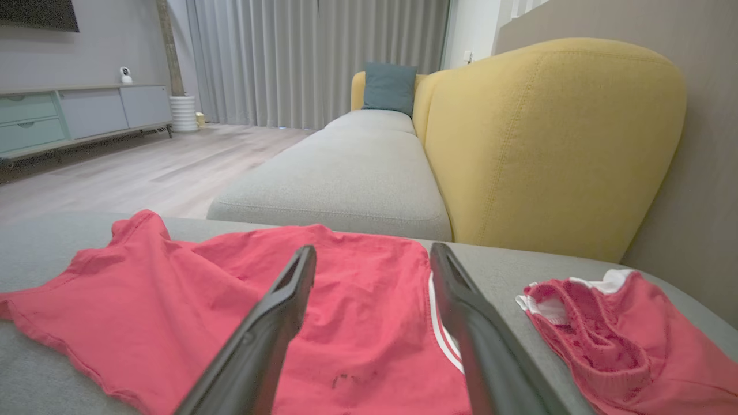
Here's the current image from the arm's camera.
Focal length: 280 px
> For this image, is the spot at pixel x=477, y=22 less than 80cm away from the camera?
no
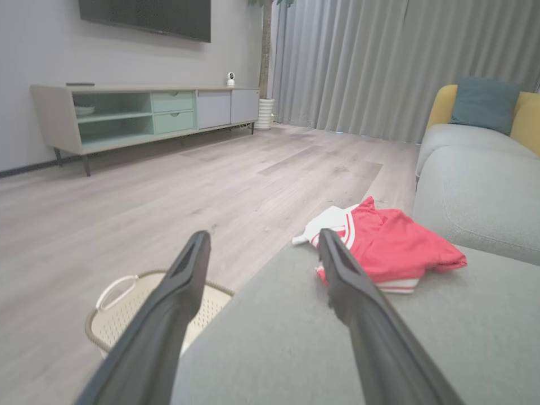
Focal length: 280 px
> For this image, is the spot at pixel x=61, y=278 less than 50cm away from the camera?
no
